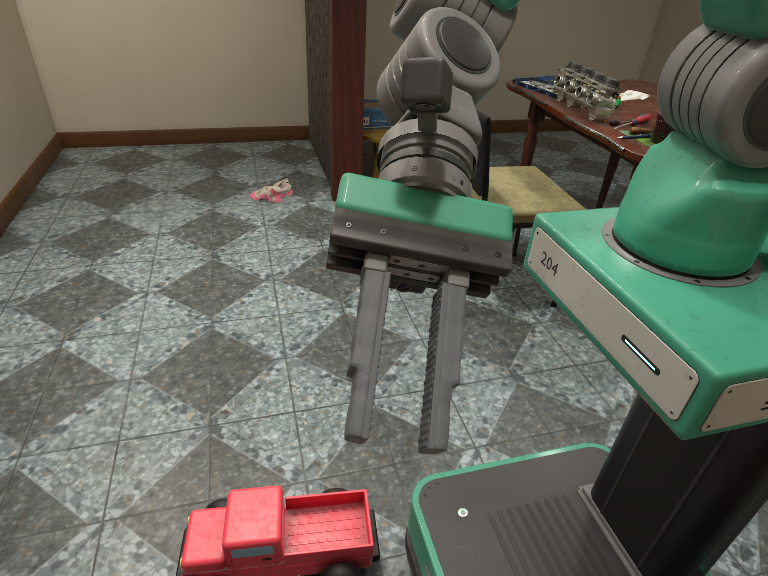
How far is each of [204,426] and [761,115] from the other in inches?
58.21

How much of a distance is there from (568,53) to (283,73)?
2.146 meters

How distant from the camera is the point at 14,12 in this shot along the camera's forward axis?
277.7cm

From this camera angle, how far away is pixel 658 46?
3870mm

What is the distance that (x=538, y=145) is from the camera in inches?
150.48

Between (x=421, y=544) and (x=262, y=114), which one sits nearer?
(x=421, y=544)

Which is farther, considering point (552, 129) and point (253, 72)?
point (552, 129)

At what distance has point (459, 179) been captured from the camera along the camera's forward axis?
1.044ft

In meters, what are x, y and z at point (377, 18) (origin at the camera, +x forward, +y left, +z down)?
(3.337, 0.043, -1.785)

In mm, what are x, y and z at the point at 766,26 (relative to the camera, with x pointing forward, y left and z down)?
(401, -304, -208)

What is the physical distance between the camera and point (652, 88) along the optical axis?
7.618 ft

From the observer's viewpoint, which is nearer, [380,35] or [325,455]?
[325,455]

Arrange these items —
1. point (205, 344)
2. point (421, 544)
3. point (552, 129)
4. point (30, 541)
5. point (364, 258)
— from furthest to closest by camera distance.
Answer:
point (552, 129) > point (205, 344) > point (30, 541) > point (421, 544) > point (364, 258)

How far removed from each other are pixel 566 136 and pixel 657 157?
385.5 cm

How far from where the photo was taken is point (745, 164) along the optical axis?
455 mm

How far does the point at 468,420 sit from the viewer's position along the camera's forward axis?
61.76 inches

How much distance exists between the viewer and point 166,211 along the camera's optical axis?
103.07 inches

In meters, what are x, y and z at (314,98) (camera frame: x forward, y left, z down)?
(3.212, 0.443, -1.209)

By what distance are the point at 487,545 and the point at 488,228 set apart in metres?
0.874

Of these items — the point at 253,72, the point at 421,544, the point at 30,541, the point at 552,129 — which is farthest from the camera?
the point at 552,129

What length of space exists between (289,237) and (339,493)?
1.503 m

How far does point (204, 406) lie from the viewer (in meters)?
1.560

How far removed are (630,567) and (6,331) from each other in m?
2.033
